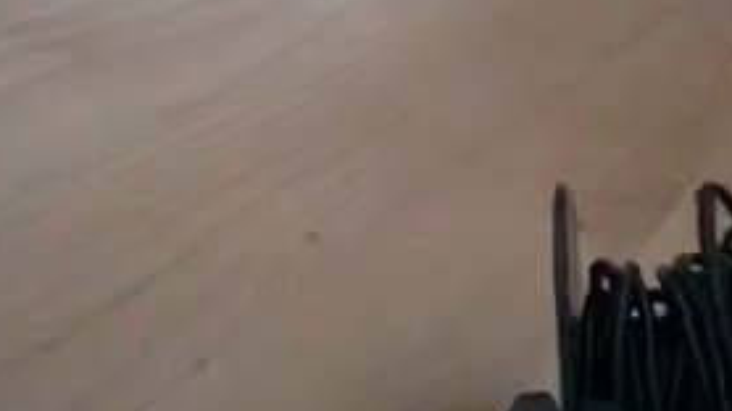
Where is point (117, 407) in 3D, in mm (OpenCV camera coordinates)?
(-37, 30, 132)

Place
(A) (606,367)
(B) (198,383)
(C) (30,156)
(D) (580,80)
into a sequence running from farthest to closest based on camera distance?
(D) (580,80)
(C) (30,156)
(B) (198,383)
(A) (606,367)

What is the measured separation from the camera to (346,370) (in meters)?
0.150

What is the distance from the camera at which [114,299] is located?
14.5cm

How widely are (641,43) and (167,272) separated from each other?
0.625 ft

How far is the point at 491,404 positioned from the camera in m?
0.156

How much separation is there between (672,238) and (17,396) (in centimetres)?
15.5

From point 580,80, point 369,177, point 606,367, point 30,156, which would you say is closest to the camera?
point 606,367

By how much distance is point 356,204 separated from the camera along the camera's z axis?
18.0 cm

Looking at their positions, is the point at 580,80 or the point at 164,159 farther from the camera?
the point at 580,80

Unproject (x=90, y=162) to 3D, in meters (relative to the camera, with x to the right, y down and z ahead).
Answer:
(-0.048, -0.007, 0.164)

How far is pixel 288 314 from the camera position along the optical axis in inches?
6.09

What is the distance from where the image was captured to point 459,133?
20.9 cm

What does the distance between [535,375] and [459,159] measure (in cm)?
6.0

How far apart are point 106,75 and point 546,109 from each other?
0.365 ft

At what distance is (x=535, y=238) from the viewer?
193mm

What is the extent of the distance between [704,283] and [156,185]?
10.0 cm

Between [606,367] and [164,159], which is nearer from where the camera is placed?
[606,367]

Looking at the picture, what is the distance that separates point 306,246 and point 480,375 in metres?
0.041

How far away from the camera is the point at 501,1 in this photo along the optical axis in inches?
10.32

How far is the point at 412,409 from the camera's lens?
149mm

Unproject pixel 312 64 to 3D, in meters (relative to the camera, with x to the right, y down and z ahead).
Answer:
(-0.012, -0.032, 0.207)
